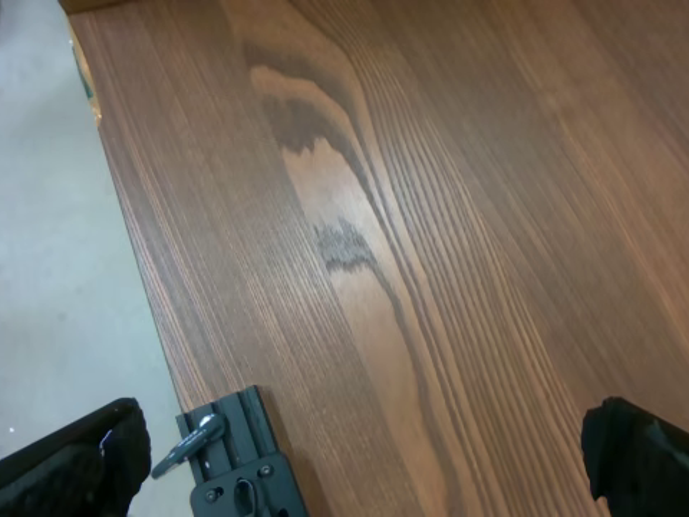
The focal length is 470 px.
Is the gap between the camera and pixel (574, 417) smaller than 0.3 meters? No
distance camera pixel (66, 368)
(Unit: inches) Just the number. 15.5
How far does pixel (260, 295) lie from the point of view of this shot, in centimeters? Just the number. 39.4
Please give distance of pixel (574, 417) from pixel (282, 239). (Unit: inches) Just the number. 11.3
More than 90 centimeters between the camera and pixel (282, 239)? No
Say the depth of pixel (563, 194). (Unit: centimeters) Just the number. 43.6
